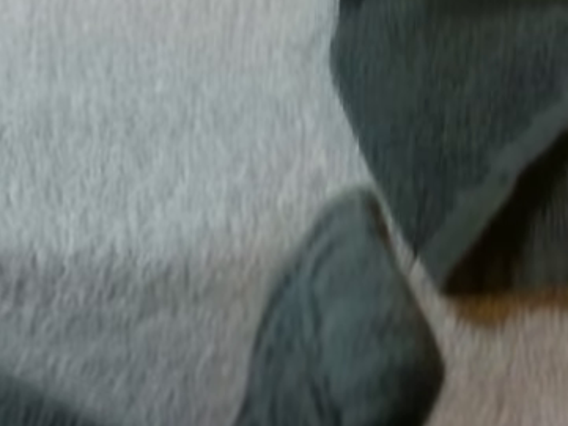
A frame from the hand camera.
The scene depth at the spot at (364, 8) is 28.8 cm.
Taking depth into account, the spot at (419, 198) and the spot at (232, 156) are 6.3 cm apart.
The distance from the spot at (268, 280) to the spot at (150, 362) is 4.5 cm.
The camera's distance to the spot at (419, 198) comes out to 29.0 cm.
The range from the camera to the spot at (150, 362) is 30.3 cm.
